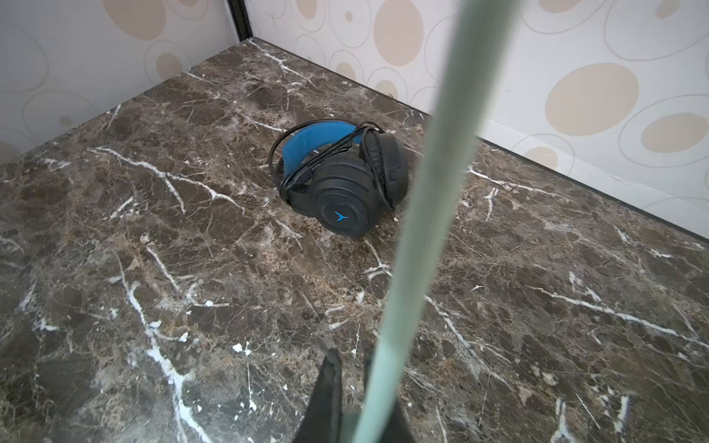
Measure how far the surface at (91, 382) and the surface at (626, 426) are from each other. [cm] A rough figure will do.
Estimated: 55 centimeters.
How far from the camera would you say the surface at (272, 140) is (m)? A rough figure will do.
Depth: 0.45 meters.
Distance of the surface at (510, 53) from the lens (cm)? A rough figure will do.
Somewhere near 40 centimeters.
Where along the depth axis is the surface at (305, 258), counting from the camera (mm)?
I'd say 333 millimeters.
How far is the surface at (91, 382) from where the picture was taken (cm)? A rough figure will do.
Maybe 26 centimeters.
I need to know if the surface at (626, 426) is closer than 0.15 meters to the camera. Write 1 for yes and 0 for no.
0
